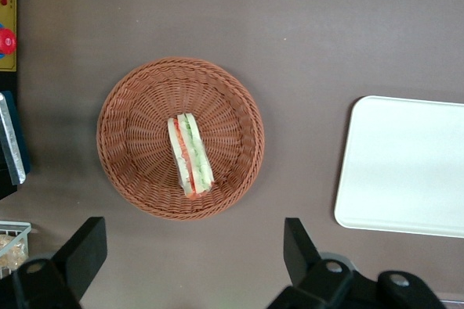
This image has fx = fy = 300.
Q: Is the pointing axis of your fingers within 5cm of the sandwich? Write 1 for yes and 0 for no.
A: 0
Q: Would a 30cm advance of the TCP along its approach vector fall short of the basket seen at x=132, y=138? Write 1 for yes and 0 for no.
A: 1
Q: For this image, determine the depth of the sandwich. I need it in cm. Number only.
A: 50.0
